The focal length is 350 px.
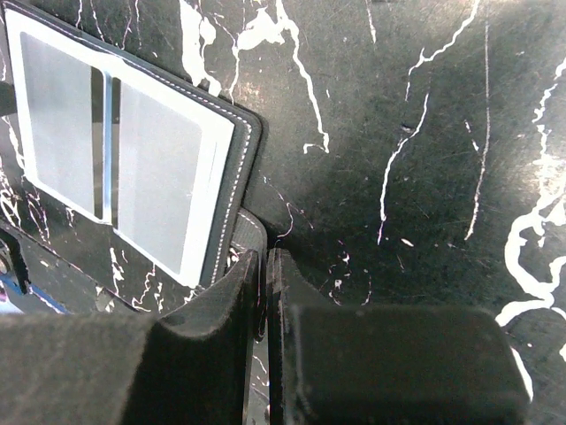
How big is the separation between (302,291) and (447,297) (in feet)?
0.201

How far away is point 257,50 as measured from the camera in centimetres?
12.3

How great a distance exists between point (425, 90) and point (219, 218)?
0.098 m

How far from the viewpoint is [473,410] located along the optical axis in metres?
0.029

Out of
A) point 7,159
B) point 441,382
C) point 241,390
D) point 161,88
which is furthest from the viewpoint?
point 7,159

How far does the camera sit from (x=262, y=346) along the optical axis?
0.189m

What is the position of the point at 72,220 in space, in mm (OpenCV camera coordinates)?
(-148, 3, 242)

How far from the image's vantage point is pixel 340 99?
0.379ft

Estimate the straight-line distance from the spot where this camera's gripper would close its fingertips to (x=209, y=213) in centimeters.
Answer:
3.3

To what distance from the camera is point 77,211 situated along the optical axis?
0.230 m

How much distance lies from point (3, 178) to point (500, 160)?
33.3cm

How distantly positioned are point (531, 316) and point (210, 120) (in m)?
0.134

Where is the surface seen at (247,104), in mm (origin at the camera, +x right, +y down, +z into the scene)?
(-14, -43, 134)

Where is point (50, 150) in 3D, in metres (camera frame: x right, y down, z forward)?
(-0.140, -0.040, 0.207)

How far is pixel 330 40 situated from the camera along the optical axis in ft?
0.361

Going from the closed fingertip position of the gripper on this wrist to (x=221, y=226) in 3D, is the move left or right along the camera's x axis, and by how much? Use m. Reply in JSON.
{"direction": "left", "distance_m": 0.020}

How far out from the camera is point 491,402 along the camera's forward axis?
0.097 ft

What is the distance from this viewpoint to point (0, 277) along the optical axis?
1.179 ft

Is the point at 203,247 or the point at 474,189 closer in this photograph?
the point at 474,189

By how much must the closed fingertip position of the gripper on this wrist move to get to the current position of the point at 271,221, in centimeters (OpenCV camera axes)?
(0.3, -1.4, 0.2)

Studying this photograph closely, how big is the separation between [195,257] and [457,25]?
0.143 metres

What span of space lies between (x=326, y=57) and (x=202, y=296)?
83mm

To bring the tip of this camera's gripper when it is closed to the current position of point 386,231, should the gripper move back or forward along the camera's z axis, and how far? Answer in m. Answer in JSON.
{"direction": "back", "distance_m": 0.023}

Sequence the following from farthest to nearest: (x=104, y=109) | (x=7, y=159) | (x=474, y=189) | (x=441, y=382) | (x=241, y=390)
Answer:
(x=7, y=159)
(x=104, y=109)
(x=474, y=189)
(x=241, y=390)
(x=441, y=382)

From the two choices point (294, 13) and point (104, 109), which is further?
point (104, 109)

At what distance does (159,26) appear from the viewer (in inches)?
5.53

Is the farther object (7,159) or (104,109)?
(7,159)
